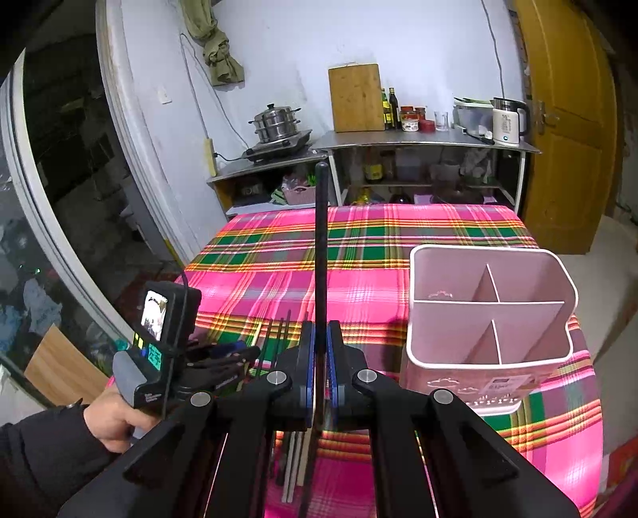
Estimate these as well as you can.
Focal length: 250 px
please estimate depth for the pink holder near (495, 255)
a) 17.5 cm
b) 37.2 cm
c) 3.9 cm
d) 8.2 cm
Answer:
a) 17.5 cm
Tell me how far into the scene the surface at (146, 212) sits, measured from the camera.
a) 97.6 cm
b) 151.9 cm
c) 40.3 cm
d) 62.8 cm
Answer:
b) 151.9 cm
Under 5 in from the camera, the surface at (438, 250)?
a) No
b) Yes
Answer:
a) No
